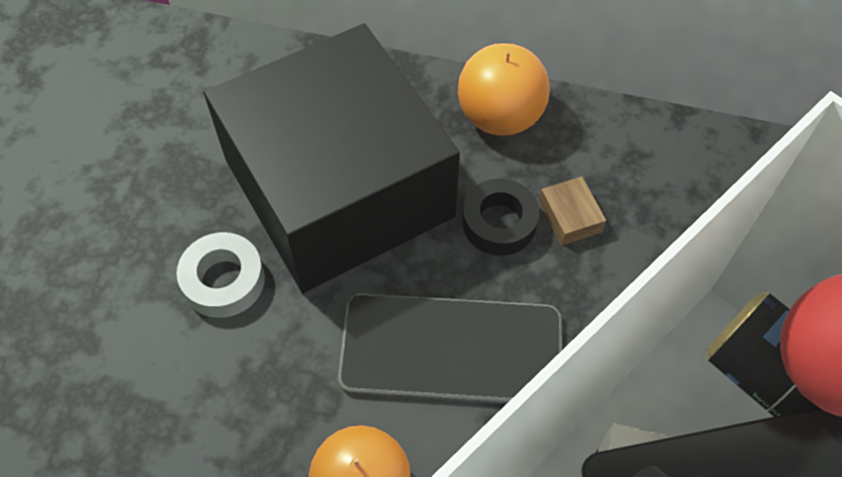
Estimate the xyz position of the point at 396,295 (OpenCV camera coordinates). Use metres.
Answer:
(-0.017, 0.041, 0.633)

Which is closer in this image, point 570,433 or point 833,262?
point 833,262

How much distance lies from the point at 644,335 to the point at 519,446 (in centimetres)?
12.4

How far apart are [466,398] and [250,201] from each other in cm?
22.2

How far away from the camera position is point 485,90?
2.176 feet

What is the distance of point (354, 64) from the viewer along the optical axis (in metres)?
0.636

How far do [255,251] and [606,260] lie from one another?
0.846 feet

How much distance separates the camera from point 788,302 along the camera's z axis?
0.582m

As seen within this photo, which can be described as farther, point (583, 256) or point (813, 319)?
point (583, 256)

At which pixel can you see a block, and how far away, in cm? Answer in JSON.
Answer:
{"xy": [572, 211], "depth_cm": 65.6}

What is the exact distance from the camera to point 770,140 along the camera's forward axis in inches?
27.97

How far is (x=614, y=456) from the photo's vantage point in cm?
45.6

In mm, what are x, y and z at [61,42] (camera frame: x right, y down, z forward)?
(-310, -169, 760)

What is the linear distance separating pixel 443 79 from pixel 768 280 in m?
0.309

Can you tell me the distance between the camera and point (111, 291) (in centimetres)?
64.2

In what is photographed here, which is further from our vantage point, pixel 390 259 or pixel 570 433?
pixel 390 259

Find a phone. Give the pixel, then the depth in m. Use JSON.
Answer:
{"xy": [445, 347], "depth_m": 0.612}

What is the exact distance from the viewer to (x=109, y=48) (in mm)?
757

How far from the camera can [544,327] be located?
2.033ft
